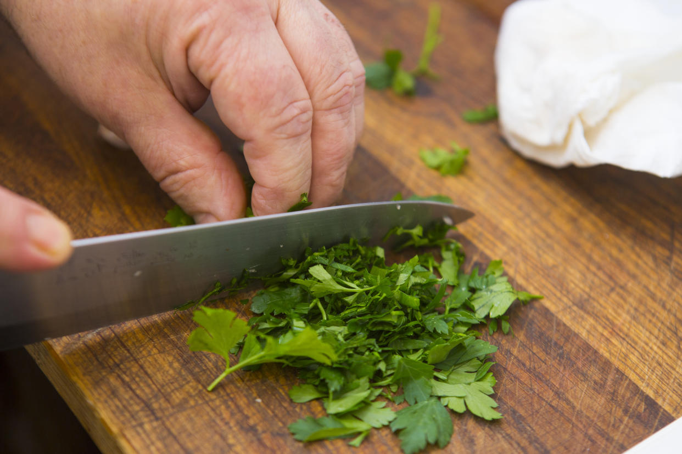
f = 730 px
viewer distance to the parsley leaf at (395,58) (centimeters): 34.6
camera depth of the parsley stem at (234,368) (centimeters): 22.3
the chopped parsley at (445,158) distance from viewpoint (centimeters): 31.1
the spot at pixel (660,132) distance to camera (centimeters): 28.1
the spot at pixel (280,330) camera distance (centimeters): 23.4
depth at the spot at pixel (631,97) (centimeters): 29.5
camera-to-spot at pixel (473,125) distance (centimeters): 33.8
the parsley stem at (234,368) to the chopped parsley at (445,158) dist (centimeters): 13.8
